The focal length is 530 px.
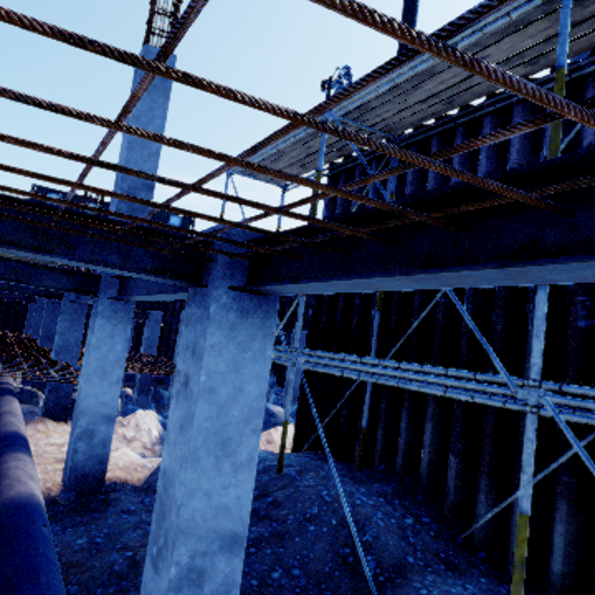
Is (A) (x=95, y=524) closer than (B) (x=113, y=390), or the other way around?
(A) (x=95, y=524)

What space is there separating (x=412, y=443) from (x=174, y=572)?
16.9 ft

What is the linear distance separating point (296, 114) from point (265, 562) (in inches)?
247

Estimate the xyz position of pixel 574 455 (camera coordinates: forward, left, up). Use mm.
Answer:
(6318, -2946, -1709)

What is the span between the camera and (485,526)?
23.2 feet

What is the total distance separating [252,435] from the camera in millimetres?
4311

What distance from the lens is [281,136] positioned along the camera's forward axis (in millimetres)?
1668

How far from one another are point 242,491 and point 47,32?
3815 millimetres

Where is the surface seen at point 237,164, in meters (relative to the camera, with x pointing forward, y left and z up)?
(1.86, 0.22, 0.47)

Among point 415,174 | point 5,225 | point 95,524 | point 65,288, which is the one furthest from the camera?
point 415,174

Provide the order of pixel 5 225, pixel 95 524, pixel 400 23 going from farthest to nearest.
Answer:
pixel 95 524 → pixel 5 225 → pixel 400 23

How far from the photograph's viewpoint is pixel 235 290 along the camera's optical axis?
4.20 metres

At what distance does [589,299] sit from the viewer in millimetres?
6484

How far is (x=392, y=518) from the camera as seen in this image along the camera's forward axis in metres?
7.28

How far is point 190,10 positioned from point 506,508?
7263 mm

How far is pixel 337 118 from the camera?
29.1 feet

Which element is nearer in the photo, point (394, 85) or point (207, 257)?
point (207, 257)

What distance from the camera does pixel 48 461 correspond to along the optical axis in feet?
30.9

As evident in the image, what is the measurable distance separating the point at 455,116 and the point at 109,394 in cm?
703

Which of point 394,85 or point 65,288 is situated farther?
point 65,288

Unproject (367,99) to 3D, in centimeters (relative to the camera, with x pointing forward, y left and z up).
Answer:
(825, -102, 303)

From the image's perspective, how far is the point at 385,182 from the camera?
10.1m

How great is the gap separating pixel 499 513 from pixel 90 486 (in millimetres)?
5978
